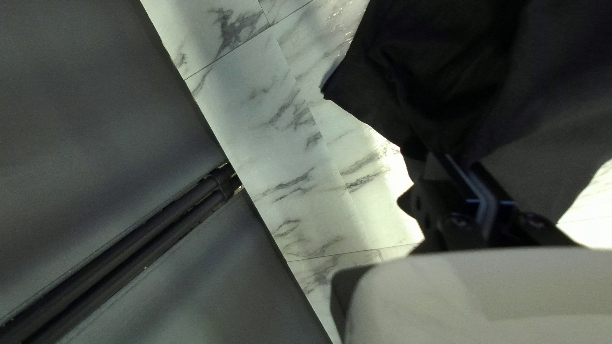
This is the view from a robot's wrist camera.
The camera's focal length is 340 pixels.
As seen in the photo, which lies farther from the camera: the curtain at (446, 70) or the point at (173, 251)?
the point at (173, 251)

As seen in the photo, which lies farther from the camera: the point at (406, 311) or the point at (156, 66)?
the point at (156, 66)

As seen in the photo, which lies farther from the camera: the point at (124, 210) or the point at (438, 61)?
the point at (124, 210)

